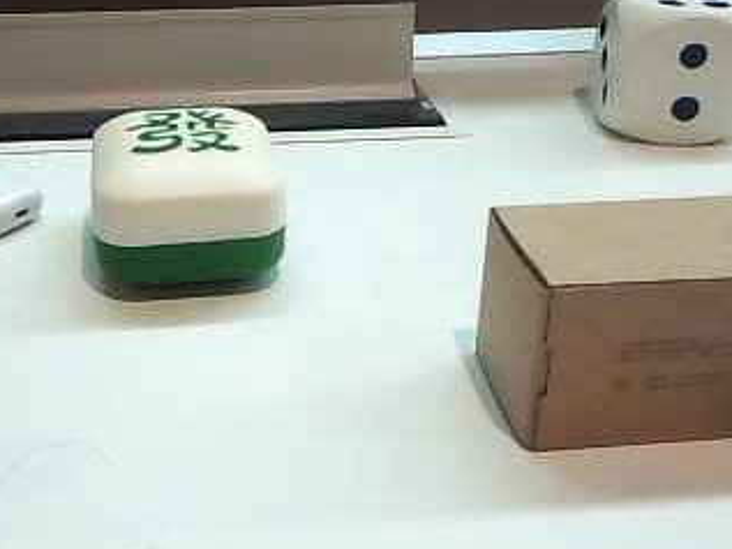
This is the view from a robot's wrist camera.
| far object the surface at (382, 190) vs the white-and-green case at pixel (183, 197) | The surface at (382, 190) |
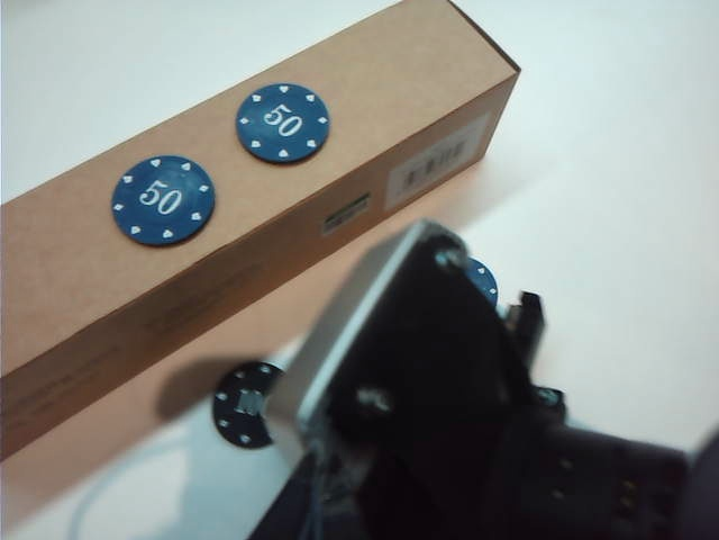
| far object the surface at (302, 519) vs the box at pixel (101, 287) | The box at pixel (101, 287) |
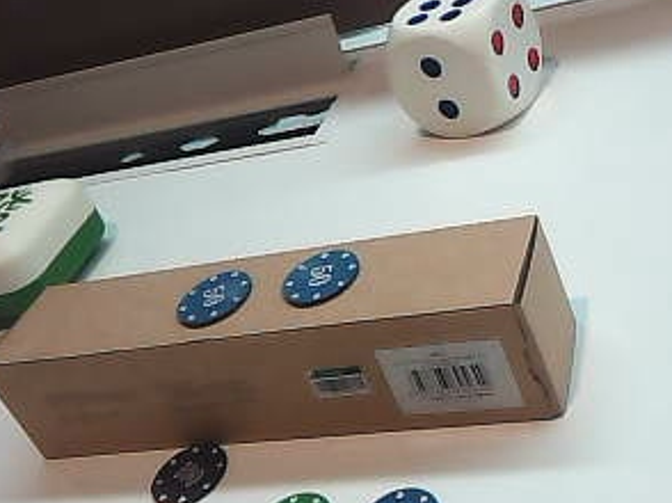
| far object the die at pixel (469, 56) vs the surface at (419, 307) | The die at pixel (469, 56) |
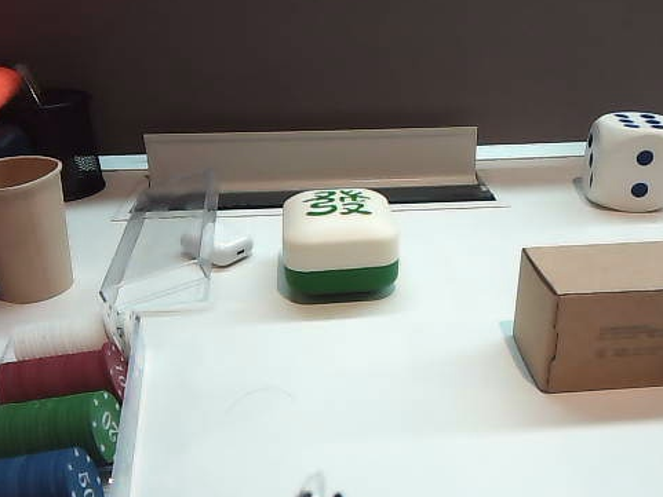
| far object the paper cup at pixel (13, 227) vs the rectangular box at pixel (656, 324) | The paper cup |
